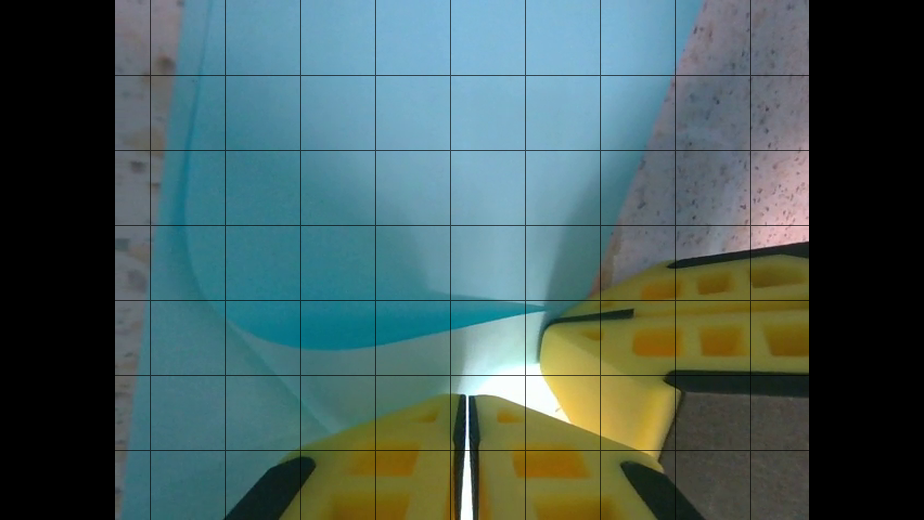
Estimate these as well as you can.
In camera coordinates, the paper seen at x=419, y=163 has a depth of 0.073 m.
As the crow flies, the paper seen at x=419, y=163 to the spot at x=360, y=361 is 0.039 m.
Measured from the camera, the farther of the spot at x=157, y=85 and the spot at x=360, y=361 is the spot at x=360, y=361.
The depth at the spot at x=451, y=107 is 0.073 m.
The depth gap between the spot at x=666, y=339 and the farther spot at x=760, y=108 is 0.046 m.
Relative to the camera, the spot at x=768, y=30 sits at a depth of 0.123 m.
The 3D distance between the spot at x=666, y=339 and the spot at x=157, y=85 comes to 0.098 m.
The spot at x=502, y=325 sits 0.100 m from the camera.
